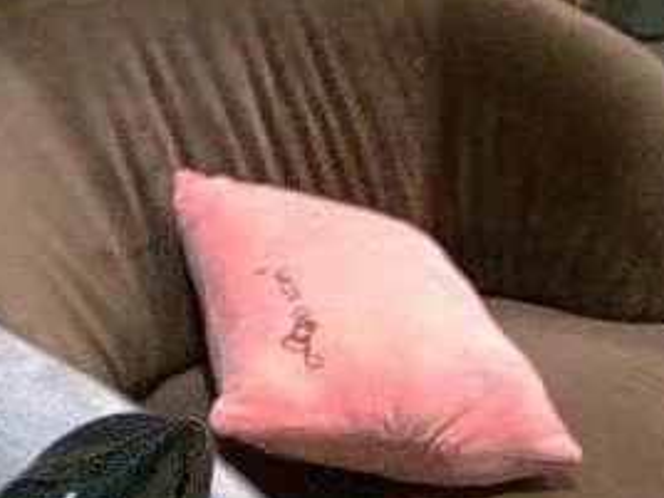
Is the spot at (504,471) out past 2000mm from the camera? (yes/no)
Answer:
no
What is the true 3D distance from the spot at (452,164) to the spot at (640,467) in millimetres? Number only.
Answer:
376
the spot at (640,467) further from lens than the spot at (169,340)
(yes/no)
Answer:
no
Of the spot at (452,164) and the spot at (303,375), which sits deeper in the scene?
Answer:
spot at (452,164)
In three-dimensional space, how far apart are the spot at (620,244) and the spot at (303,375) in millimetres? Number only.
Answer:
419
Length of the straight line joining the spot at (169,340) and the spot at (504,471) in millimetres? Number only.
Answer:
376
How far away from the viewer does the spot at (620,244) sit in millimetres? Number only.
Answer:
950
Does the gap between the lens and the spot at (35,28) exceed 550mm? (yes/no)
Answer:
yes
